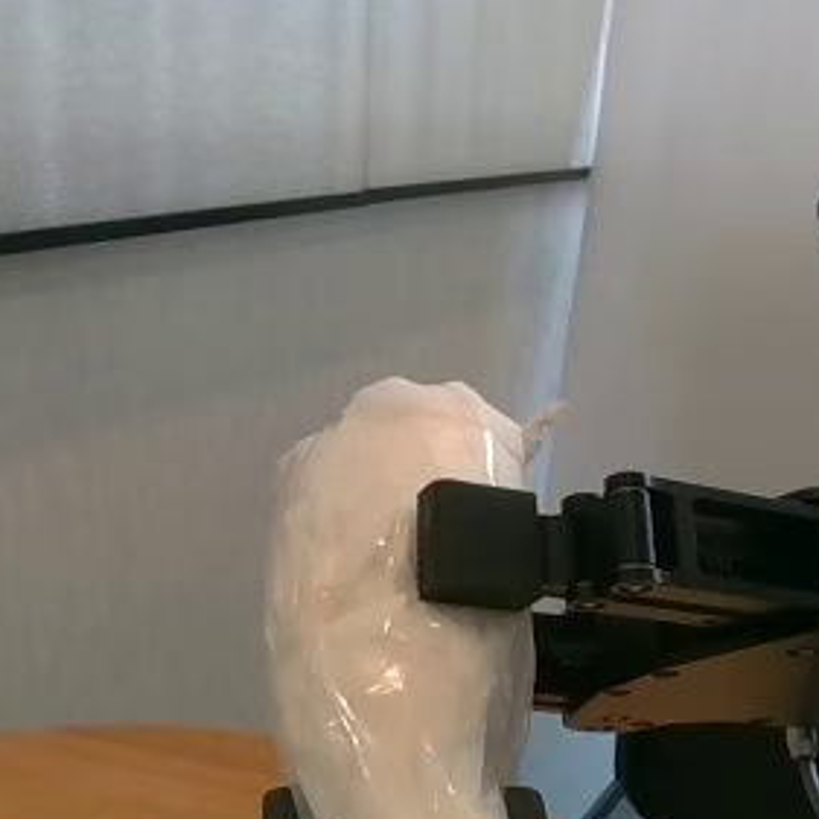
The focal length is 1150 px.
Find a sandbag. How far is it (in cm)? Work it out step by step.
Pixel: (389, 660)
Endpoints: (275, 702), (526, 702)
Apparent size = 526 − 275 = 251 px
Actual size ≈ 3.9 cm
Distance from the camera = focal length × actual size / apparent size = 1150 × 3.9 / 251 = 17.9 cm
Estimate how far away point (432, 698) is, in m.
0.165
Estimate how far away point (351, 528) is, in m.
0.183
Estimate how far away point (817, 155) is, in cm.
114.1
